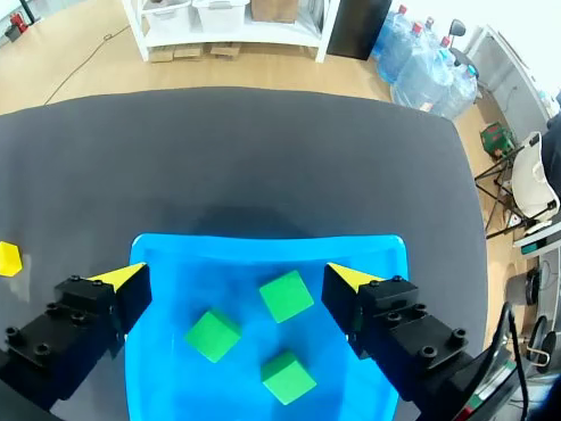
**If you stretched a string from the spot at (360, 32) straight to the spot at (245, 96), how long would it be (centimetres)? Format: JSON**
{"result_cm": 133.6}

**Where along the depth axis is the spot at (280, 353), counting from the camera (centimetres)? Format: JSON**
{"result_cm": 17.6}

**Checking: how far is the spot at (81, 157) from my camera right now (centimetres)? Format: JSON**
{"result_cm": 19.8}

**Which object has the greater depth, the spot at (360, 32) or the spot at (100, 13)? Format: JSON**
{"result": "spot at (100, 13)"}

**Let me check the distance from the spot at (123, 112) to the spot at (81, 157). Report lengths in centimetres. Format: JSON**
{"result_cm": 7.5}

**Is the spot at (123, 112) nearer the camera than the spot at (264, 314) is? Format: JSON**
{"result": false}

